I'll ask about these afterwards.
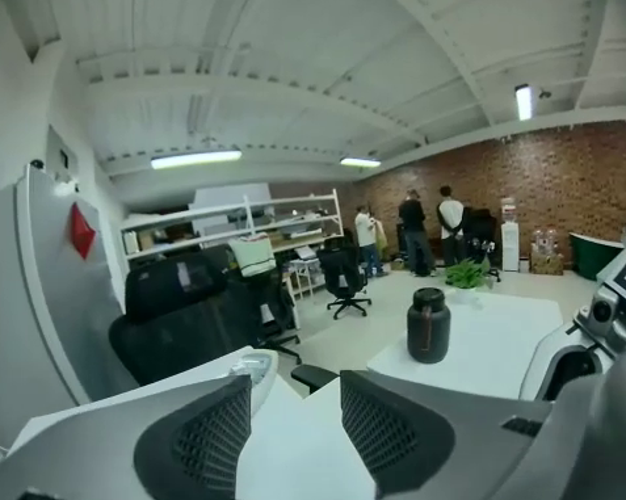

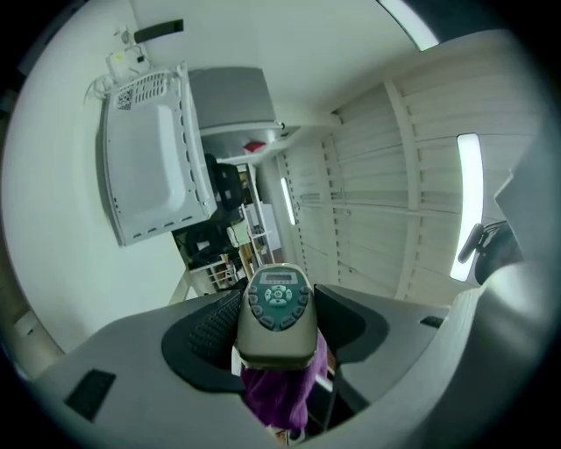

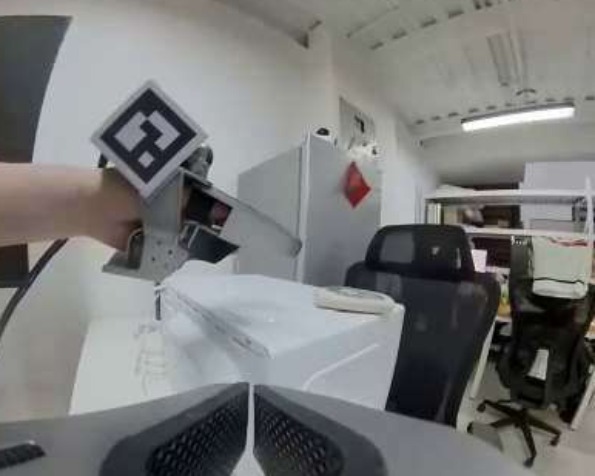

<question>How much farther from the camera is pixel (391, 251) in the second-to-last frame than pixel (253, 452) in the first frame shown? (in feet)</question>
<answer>4.2ft.</answer>
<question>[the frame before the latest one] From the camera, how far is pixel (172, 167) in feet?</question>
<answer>Roughly 0.7ft.</answer>
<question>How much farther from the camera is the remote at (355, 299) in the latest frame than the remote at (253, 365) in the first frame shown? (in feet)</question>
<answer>0.3ft.</answer>
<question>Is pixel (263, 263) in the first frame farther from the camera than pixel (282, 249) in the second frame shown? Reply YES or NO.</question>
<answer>NO.</answer>
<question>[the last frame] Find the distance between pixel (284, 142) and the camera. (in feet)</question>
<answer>Roughly 4.8ft.</answer>
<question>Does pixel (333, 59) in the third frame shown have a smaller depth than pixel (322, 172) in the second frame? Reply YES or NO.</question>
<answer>YES.</answer>
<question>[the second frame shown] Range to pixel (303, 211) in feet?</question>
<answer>Roughly 11.9ft.</answer>
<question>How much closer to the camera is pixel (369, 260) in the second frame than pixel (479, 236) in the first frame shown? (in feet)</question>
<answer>3.2ft.</answer>
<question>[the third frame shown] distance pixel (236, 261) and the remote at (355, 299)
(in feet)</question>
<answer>Roughly 3.1ft.</answer>
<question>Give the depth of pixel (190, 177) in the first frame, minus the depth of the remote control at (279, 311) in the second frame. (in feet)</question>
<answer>9.7ft.</answer>
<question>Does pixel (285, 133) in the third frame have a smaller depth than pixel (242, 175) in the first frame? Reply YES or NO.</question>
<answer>YES.</answer>
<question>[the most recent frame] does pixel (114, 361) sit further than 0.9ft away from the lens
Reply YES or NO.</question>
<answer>YES.</answer>
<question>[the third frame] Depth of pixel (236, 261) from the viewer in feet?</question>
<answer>Roughly 3.9ft.</answer>
